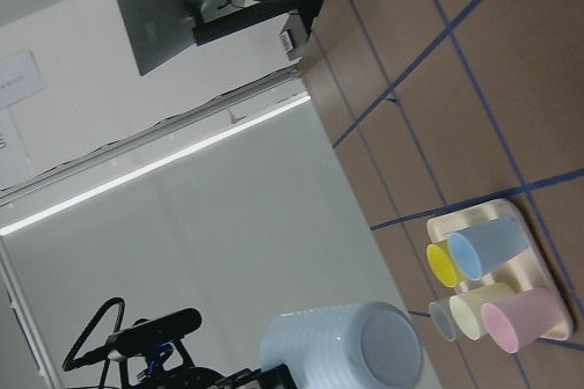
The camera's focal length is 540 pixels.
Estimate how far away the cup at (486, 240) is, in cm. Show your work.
True span ~ 6.5 cm
Edges: (477, 224), (500, 266)
Apparent span = sqrt((500 - 477)**2 + (266 - 224)**2) = 48 px
Depth = focal length * true span / apparent span = 540 * 6.5 / 48 = 73.1 cm
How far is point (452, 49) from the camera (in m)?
0.742
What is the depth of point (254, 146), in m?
2.558
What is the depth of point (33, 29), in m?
2.623
